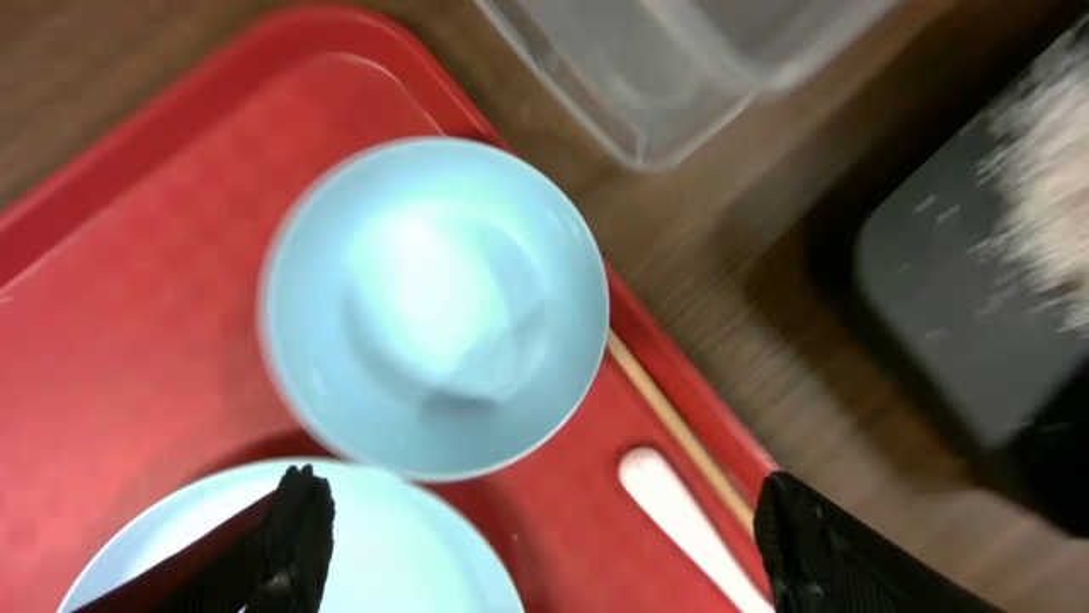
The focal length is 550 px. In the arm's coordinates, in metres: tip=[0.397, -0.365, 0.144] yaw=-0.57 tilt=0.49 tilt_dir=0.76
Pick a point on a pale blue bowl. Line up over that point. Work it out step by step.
Pale blue bowl: at (433, 317)
Going straight down, the gripper lands at: (503, 395)
Gap right in the picture ~ -0.030 m
Gap up in the picture ~ 0.032 m
Picture right, in the arm's axes = (cos(yaw), sin(yaw)) = (cos(-0.57), sin(-0.57)) = (0.842, -0.540)
Picture up, in the arm's axes = (-sin(yaw), cos(yaw)) = (0.540, 0.842)
Move = gap right * picture right + gap up * picture up = -0.030 * (0.842, -0.540) + 0.032 * (0.540, 0.842) = (-0.008, 0.043) m
New position = tip + move = (0.397, -0.365) + (-0.008, 0.043) = (0.389, -0.322) m
Length of the move = sqrt((-0.008)**2 + 0.043**2) = 0.044 m
Already lined up (within 0.02 m)? 0.044 >= 0.02, so no
